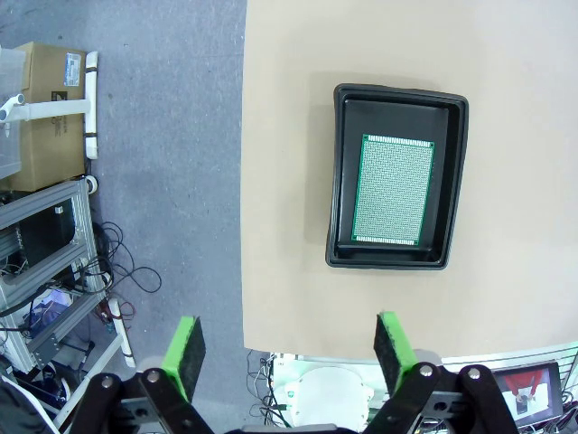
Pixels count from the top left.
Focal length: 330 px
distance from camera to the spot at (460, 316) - 39 centimeters
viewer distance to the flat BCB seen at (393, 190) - 34 centimeters
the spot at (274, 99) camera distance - 33 centimeters
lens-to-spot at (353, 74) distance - 31 centimeters
